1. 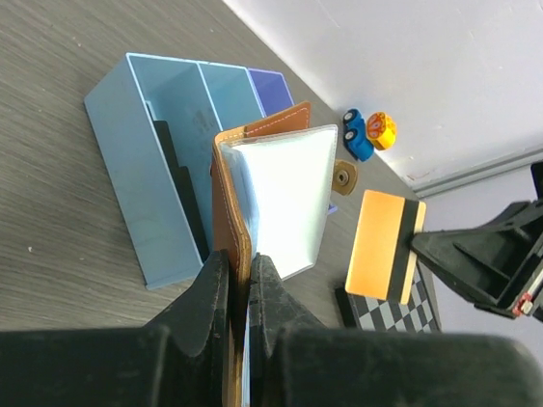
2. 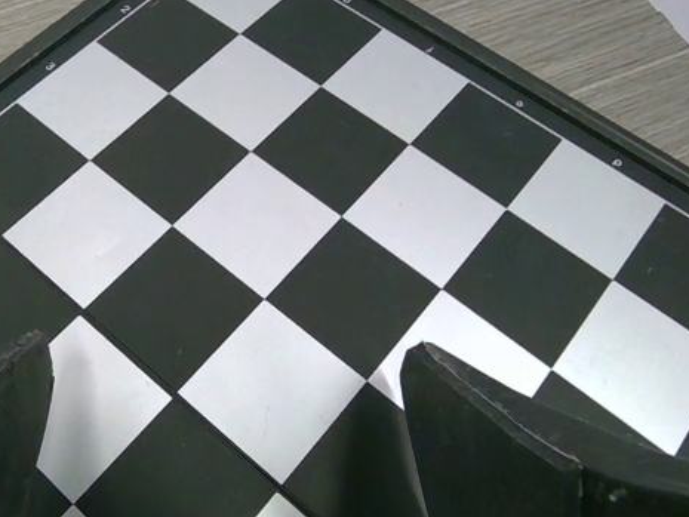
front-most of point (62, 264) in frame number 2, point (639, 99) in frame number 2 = point (62, 264) in frame number 2
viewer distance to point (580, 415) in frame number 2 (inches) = 7
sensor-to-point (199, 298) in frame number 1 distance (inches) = 4
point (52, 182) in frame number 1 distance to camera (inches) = 11
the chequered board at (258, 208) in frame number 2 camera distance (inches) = 8
